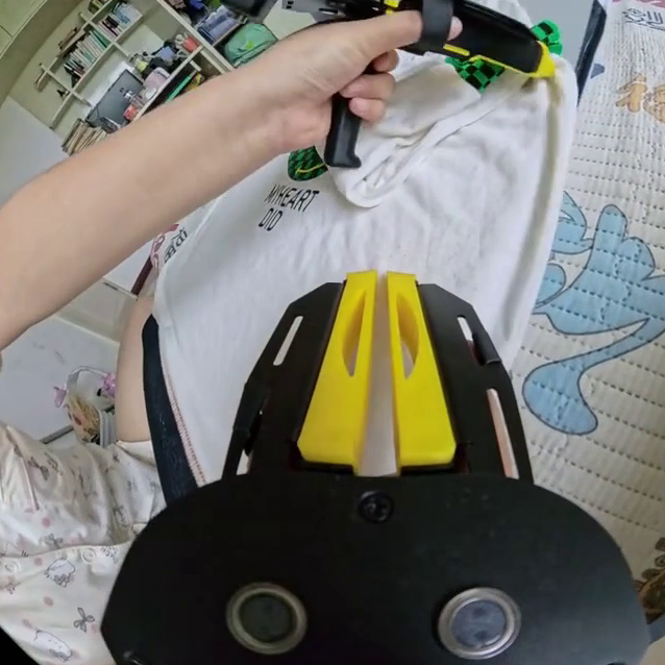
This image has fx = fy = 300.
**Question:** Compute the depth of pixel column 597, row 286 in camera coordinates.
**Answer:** approximately 16 centimeters

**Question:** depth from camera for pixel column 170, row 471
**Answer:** approximately 40 centimeters

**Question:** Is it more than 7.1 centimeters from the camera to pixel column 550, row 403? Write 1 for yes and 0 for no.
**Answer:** 1

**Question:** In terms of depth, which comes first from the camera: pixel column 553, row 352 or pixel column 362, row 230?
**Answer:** pixel column 553, row 352

